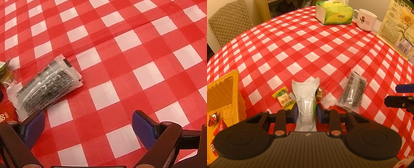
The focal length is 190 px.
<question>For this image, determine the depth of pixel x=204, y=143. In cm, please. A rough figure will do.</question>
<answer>Pixel x=204, y=143 is at a depth of 7 centimeters.</answer>
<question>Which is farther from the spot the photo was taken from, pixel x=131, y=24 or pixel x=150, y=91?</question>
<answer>Seen from the camera, of pixel x=131, y=24 and pixel x=150, y=91 the further one is pixel x=131, y=24.</answer>
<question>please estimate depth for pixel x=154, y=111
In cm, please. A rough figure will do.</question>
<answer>Pixel x=154, y=111 is at a depth of 19 centimeters.</answer>
